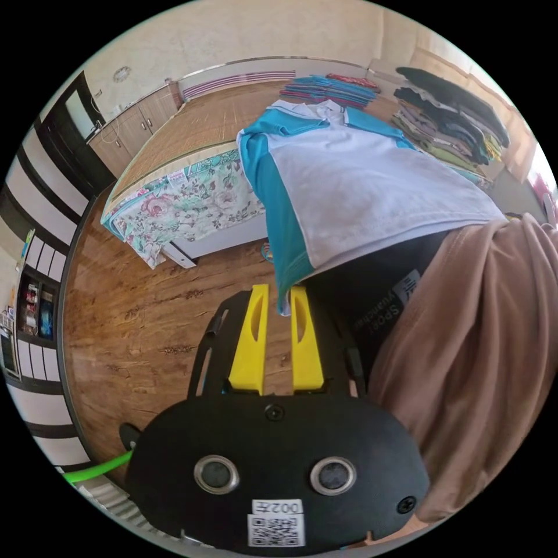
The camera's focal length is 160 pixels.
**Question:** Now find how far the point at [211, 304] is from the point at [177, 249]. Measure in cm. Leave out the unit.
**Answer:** 32.0

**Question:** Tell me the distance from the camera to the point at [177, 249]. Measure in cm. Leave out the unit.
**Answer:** 67.5

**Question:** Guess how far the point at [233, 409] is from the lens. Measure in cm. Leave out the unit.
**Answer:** 4.6

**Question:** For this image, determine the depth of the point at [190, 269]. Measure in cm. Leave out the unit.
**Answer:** 85.9

